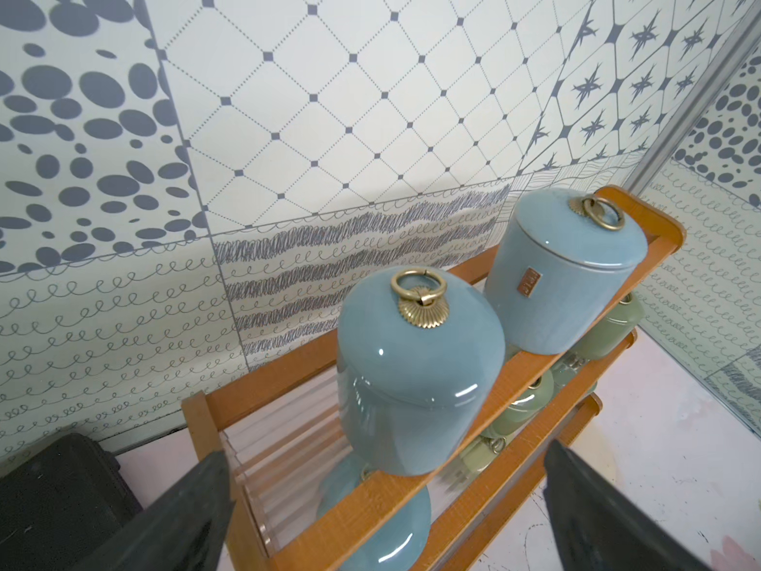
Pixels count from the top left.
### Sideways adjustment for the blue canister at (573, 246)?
Right 10.4 centimeters.

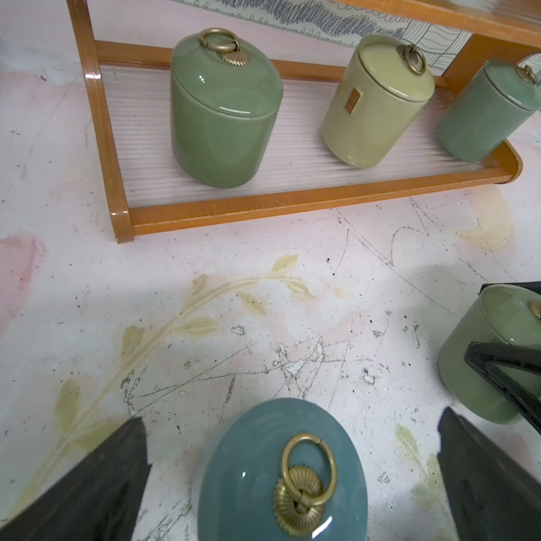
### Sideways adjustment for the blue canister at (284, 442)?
Left 0.4 centimeters.

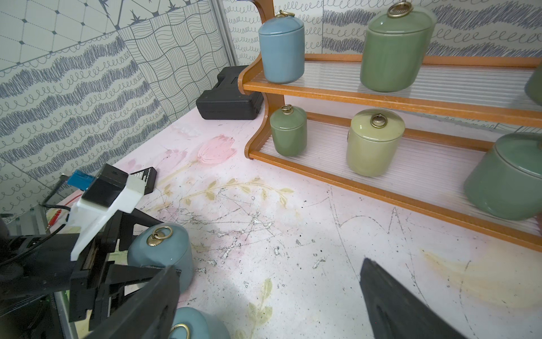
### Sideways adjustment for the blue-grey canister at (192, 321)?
Left 7.9 centimeters.

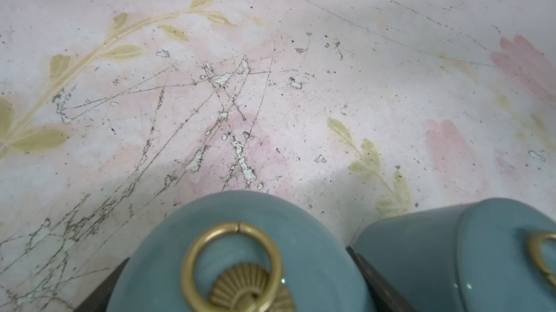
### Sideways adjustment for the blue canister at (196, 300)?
Left 1.0 centimeters.

